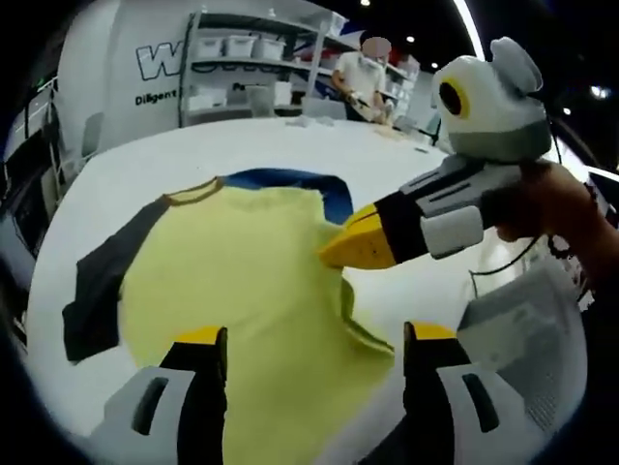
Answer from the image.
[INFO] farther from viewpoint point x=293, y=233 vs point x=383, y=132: point x=383, y=132
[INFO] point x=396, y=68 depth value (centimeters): 295
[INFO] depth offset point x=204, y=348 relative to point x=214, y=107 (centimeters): -149
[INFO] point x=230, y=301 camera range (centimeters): 20
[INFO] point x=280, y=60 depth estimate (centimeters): 167
